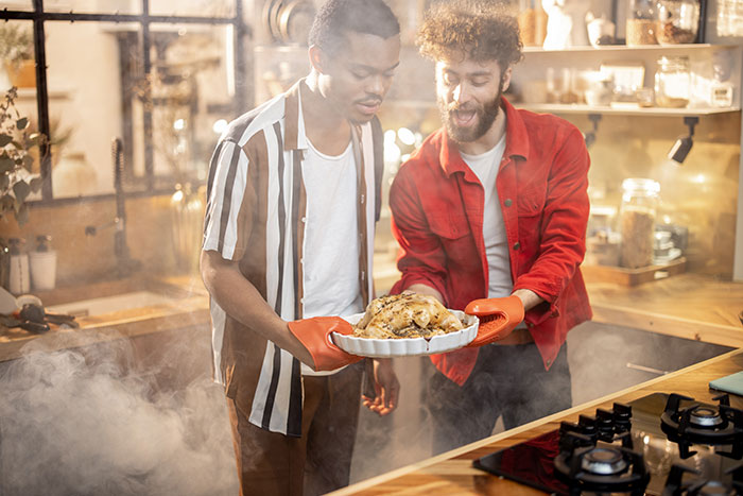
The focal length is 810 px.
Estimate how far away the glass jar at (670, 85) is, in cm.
250.4
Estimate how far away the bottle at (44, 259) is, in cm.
239.8
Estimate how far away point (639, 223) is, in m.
2.578
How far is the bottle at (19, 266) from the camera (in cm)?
231.2
